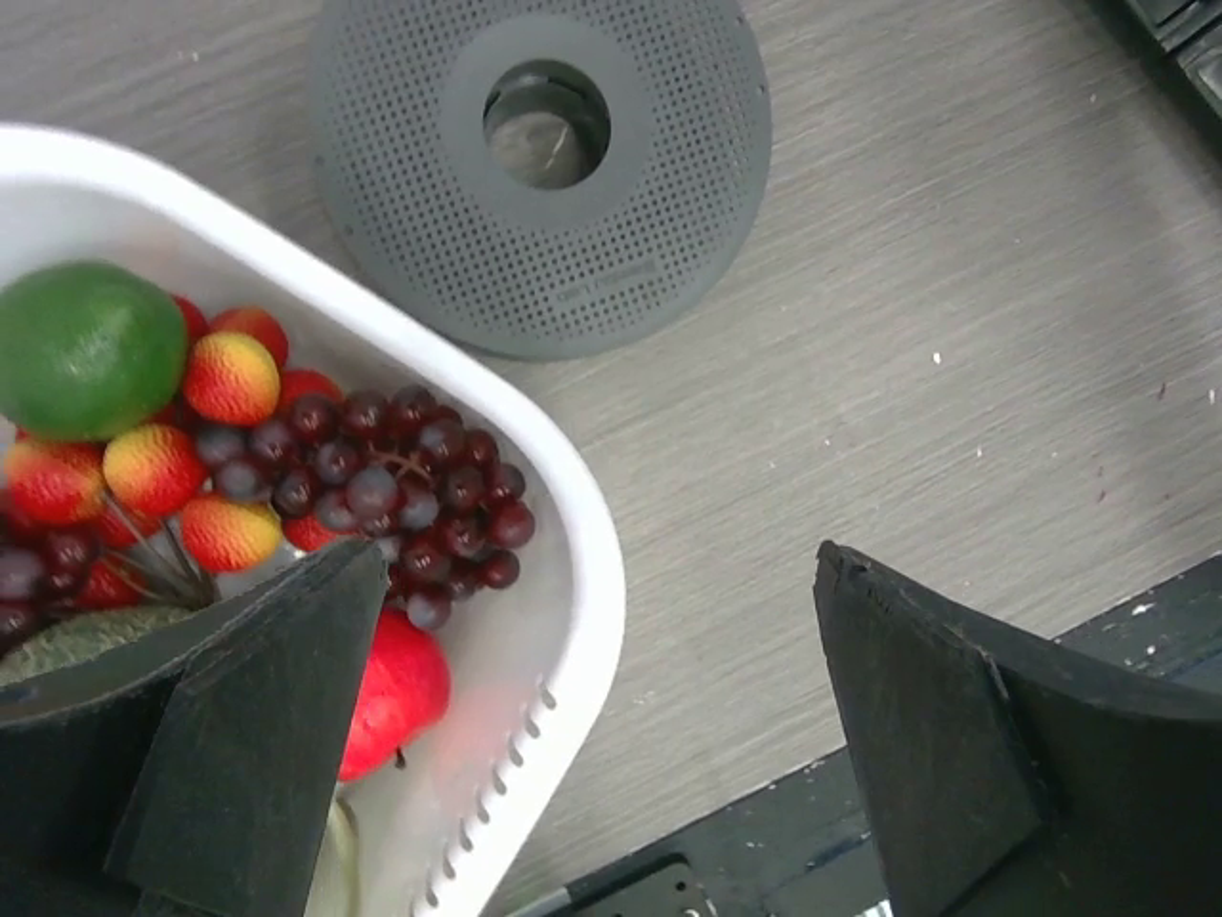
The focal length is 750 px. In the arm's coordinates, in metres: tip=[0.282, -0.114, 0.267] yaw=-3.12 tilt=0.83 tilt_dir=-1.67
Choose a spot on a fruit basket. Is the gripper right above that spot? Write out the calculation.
Fruit basket: pixel (487, 660)
Going straight down, the gripper lands at: (557, 498)
Offset right in the image ≈ -0.026 m
Offset up in the image ≈ -0.086 m
Image right, in the arm's axes = (cos(yaw), sin(yaw)) = (cos(-3.12), sin(-3.12)) = (-1.000, -0.022)
Image up, in the arm's axes = (-sin(yaw), cos(yaw)) = (0.022, -1.000)
Move = offset right × image right + offset up × image up = -0.026 × (-1.000, -0.022) + (-0.086) × (0.022, -1.000) = (0.024, 0.087) m
New position = tip + move = (0.282, -0.114) + (0.024, 0.087) = (0.306, -0.027) m
Length of the move = √(0.024² + 0.087²) = 0.090 m
Lined up (within 0.02 m)? 0.090 ≥ 0.02, so no
